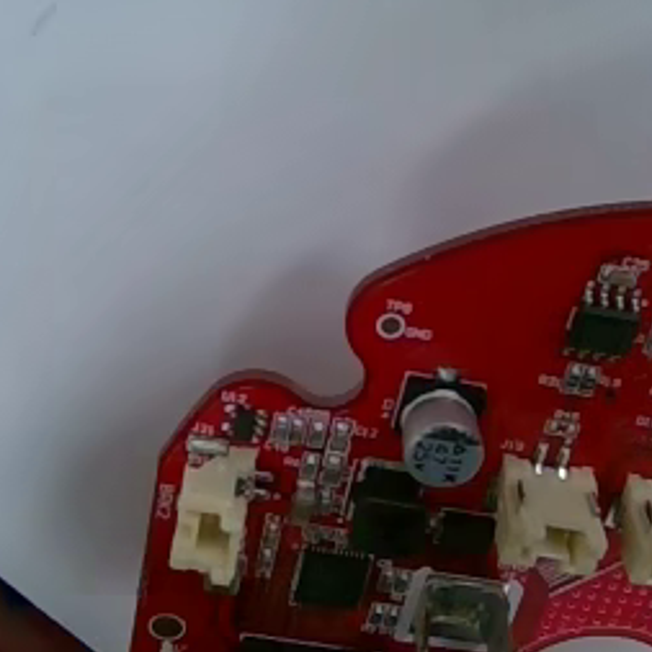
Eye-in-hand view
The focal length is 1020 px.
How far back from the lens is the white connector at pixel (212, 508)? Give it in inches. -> The camera is 3.7 in from the white connector at pixel (212, 508).
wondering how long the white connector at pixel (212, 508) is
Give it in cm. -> Approximately 1.1 cm.
